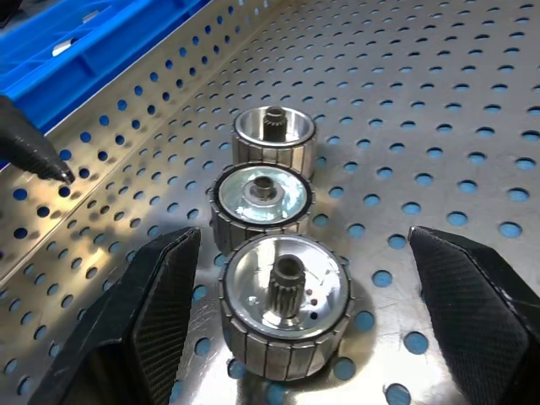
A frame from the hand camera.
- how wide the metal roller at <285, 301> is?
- 3.5 cm.
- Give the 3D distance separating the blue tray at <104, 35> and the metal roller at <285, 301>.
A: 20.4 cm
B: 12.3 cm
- A
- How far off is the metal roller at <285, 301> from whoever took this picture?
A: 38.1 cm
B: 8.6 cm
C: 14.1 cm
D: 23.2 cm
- B
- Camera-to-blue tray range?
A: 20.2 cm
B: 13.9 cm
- A
